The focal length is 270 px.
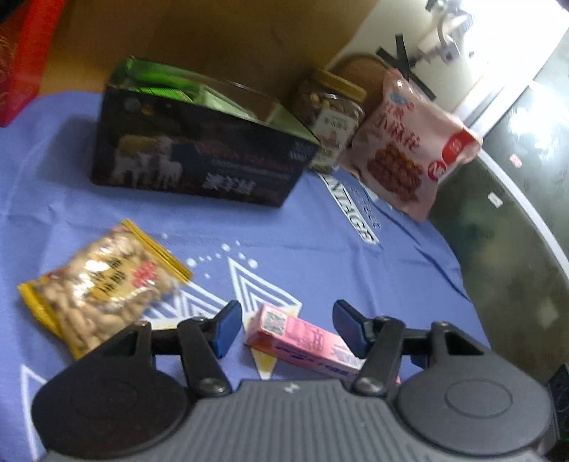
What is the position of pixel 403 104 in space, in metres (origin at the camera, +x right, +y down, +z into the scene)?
(0.198, -0.248, 0.390)

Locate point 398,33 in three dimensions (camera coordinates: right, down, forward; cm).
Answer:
(19.4, -38.1, 33.3)

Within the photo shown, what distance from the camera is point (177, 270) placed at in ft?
0.51

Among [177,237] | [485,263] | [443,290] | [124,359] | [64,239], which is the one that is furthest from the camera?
[485,263]

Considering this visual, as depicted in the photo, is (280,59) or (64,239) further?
(280,59)

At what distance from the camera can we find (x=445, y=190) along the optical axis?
59.2 centimetres

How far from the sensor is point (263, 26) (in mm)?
270

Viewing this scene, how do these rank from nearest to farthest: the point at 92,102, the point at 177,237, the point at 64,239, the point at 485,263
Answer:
1. the point at 64,239
2. the point at 177,237
3. the point at 92,102
4. the point at 485,263

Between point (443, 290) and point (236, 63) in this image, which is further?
point (443, 290)

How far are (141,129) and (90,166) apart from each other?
0.218ft

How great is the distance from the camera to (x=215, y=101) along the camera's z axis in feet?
0.82

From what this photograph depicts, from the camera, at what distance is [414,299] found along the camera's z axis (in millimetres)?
308

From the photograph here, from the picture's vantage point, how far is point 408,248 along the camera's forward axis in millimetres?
387

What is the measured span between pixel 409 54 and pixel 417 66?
0.04m

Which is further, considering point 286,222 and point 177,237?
point 286,222

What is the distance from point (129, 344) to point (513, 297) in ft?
2.23

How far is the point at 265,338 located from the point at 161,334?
75 mm

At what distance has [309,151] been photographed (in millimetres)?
236

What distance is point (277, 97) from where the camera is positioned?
0.38 meters

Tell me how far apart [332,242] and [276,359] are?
5.98 inches

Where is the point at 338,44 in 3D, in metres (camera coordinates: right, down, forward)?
(0.073, -0.311, 0.320)

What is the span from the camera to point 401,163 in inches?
16.92

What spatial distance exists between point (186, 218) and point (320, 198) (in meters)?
0.19
